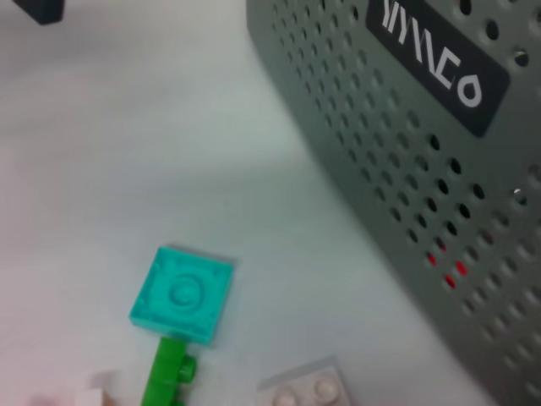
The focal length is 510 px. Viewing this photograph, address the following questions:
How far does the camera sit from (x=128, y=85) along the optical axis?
0.269 meters

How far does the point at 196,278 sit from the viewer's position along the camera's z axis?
0.659 ft

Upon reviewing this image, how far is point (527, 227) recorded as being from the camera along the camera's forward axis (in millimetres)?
134

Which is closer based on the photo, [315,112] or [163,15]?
[315,112]

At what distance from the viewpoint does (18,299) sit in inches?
7.97

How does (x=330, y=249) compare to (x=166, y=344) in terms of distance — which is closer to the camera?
(x=166, y=344)

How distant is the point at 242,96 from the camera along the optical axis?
0.885 feet

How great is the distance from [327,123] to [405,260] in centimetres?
6.6

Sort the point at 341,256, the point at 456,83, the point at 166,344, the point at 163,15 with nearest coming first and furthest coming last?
the point at 456,83 < the point at 166,344 < the point at 341,256 < the point at 163,15

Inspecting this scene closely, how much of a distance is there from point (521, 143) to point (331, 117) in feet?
0.320

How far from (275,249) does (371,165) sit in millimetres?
56

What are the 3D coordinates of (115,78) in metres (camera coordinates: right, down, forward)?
(-0.084, -0.067, 0.272)

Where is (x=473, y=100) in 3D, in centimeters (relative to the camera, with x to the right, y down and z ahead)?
(5.0, -2.7, 13.2)

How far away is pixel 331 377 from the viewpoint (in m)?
0.187

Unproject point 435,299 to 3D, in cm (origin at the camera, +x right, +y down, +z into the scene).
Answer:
(6.0, 3.5, 19.2)

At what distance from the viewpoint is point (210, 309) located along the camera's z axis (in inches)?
7.64

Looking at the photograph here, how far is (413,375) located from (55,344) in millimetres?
135

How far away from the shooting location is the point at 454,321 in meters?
0.187

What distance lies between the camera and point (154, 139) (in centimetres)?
25.0

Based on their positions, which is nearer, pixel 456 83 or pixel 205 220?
pixel 456 83

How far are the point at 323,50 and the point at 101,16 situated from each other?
0.164m

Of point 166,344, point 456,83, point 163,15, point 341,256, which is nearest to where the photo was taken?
point 456,83
